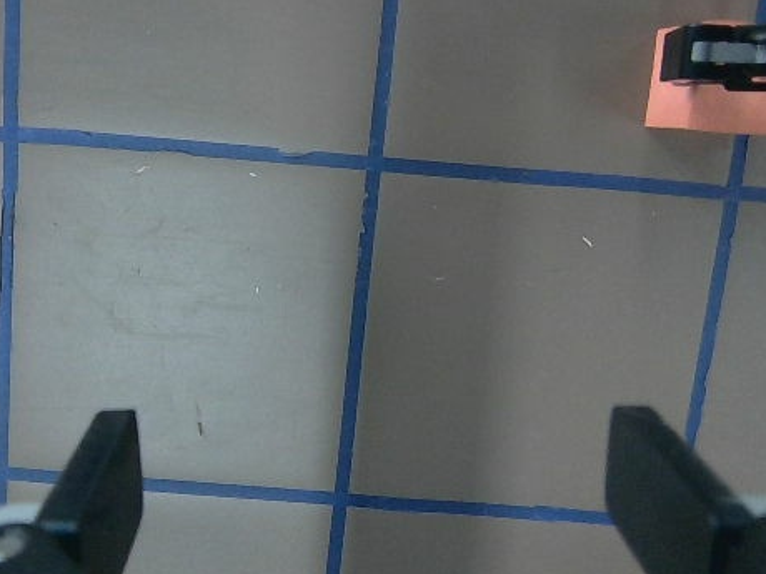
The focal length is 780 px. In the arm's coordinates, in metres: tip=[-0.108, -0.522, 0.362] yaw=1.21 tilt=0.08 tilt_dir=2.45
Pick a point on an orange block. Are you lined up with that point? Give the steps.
Orange block: at (721, 98)
Spot straight below the gripper: (332, 220)
Offset right in the image ≈ 0.224 m
Offset up in the image ≈ 0.074 m
Image right, in the arm's axes = (cos(yaw), sin(yaw)) = (cos(1.21), sin(1.21)) = (0.353, 0.936)
Image up, in the arm's axes = (-sin(yaw), cos(yaw)) = (-0.936, 0.353)
Move = offset right × image right + offset up × image up = 0.224 × (0.353, 0.936) + 0.074 × (-0.936, 0.353) = (0.010, 0.236) m
Goal = tip + move = (-0.108, -0.522) + (0.010, 0.236) = (-0.098, -0.286) m
Distance to move = √(0.010² + 0.236²) = 0.236 m
Lined up (within 0.02 m)? 0.236 ≥ 0.02, so no
